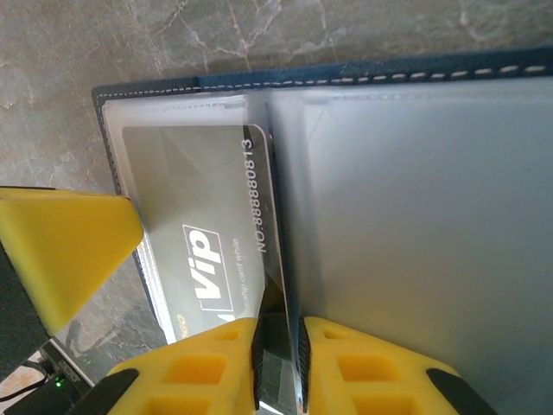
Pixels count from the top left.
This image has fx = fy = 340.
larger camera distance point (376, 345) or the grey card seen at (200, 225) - The grey card seen at (200, 225)
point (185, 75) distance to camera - 3.7 in
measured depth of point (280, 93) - 2.8 in
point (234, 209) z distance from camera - 3.4 in
